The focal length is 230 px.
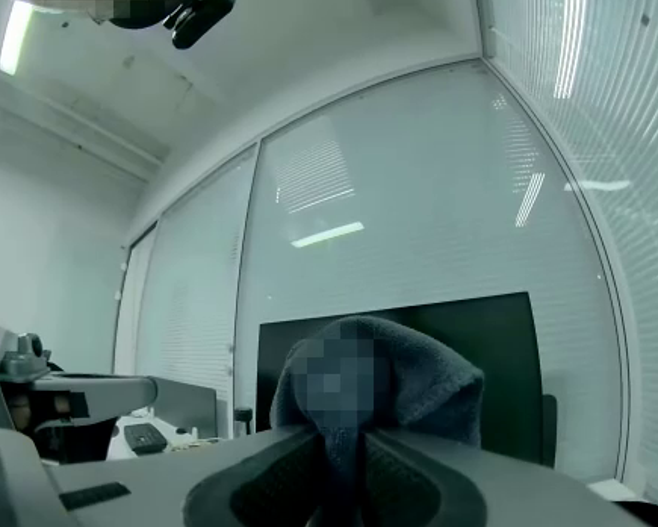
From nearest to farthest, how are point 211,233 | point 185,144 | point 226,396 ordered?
point 226,396 < point 211,233 < point 185,144

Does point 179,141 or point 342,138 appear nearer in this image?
point 342,138

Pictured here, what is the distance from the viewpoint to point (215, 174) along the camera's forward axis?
5.151 feet

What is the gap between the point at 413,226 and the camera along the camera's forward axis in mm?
688

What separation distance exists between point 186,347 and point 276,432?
1292 mm

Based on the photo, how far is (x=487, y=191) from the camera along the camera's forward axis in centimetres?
60.9

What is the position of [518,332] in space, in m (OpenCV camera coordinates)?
(0.329, 0.106, 0.313)

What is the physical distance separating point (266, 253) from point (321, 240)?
26.9 cm

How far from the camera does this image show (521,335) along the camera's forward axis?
1.013 ft

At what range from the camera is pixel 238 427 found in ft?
2.31

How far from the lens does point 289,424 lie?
88 mm

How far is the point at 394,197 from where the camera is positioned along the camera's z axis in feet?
2.50

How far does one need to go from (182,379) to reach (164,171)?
2592 mm

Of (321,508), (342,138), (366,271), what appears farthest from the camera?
(342,138)

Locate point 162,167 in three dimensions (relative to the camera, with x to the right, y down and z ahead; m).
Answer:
(-2.158, -1.336, 2.638)

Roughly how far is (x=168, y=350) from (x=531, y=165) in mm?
1903

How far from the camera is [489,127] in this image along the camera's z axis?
68.2cm

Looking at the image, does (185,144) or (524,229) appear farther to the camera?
(185,144)

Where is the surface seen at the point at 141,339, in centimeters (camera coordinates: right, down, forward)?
(-146.9, 52.6, 143.5)

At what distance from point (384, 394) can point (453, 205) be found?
0.70 metres

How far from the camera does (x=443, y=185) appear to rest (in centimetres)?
68.8

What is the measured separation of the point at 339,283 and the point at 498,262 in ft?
1.55

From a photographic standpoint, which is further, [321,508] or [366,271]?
[366,271]
